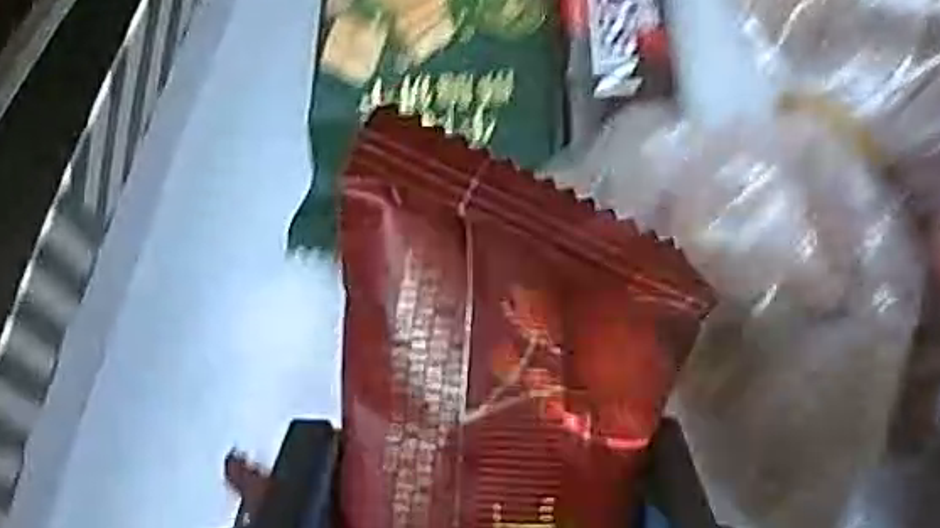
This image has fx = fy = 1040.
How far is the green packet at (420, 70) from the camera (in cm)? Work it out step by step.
Actual size: about 5.0 cm
Endpoints: (315, 68), (564, 73)
Size in the image = sqrt((564 - 315)^2 + (73 - 68)^2) = 249 px
Distance = focal length * actual size / size in the image = 1040 * 5.0 / 249 = 20.9 cm
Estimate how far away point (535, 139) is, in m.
0.196
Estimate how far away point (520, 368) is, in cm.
10.2
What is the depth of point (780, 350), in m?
0.135
